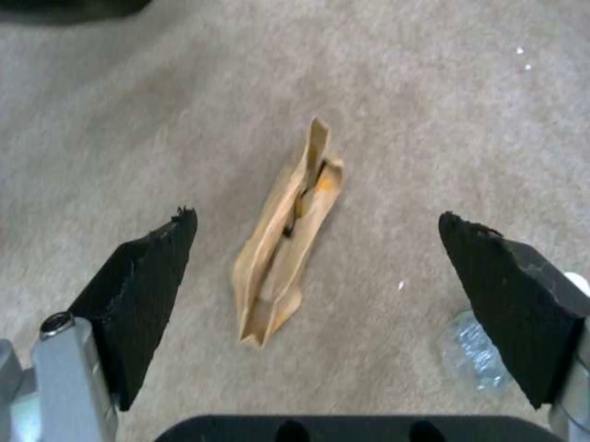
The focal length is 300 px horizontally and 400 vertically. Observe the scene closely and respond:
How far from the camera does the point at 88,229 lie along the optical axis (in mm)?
327

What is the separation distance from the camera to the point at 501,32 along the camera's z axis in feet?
1.740

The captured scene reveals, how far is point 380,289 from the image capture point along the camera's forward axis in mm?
347

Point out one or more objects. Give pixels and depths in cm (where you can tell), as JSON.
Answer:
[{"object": "clear bottle", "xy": [473, 353]}, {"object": "tan paper bag", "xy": [287, 236], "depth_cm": 31.2}]

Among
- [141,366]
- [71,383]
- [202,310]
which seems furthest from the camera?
[202,310]

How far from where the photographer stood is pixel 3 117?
0.357 metres

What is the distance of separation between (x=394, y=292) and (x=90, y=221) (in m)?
0.346

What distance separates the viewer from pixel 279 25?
1.533 ft

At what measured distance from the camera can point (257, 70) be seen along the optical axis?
432mm

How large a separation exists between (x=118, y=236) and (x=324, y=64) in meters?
0.327

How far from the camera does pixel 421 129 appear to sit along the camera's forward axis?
1.423 feet

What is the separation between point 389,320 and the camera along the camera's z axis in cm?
33.6

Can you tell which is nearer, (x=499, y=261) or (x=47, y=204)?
(x=499, y=261)

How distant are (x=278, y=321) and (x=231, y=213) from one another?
0.375 ft

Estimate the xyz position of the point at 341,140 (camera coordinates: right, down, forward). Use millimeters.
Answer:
(60, -86, 409)

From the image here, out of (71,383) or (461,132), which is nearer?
(71,383)

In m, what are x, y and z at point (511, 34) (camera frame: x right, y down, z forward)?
(0.380, -0.254, 0.533)

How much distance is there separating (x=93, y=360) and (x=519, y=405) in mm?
402
